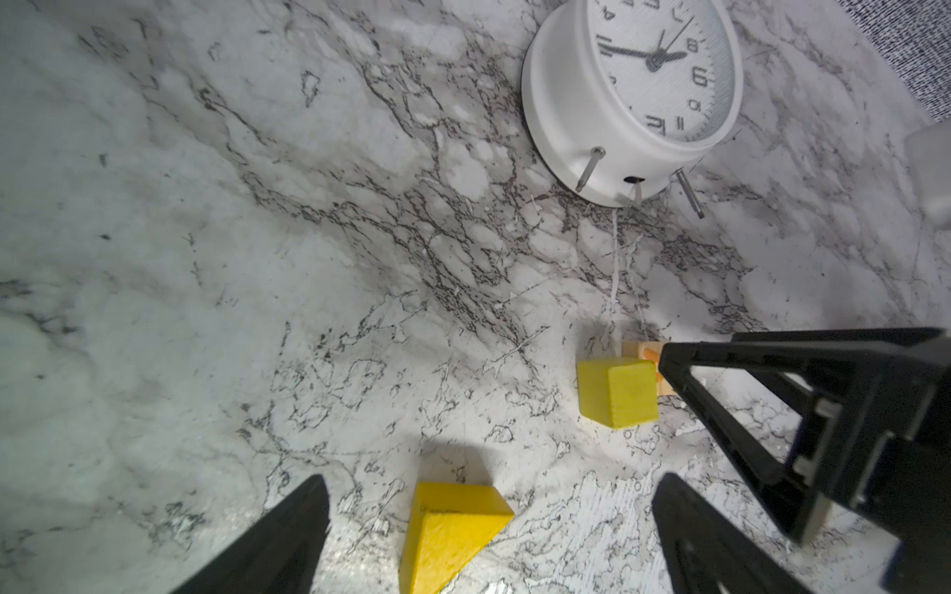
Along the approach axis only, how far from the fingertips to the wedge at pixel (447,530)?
around 2 centimeters
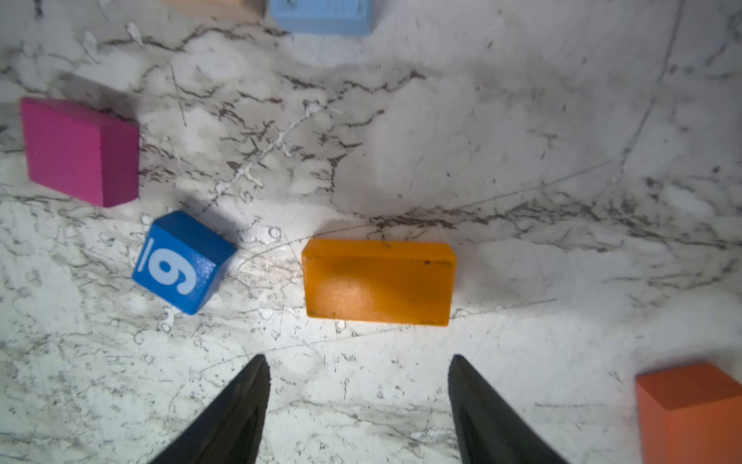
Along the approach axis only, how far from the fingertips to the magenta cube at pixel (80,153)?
around 3 centimeters
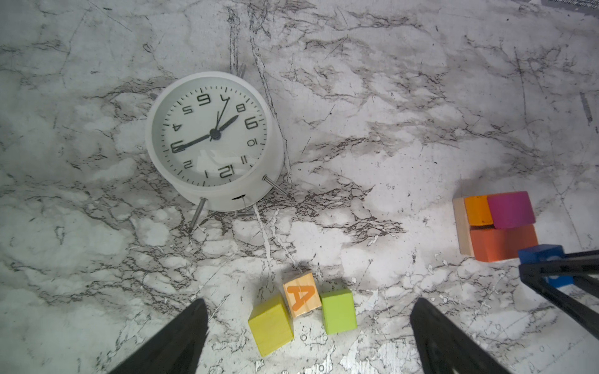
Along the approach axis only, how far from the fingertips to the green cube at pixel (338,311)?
around 7 centimeters
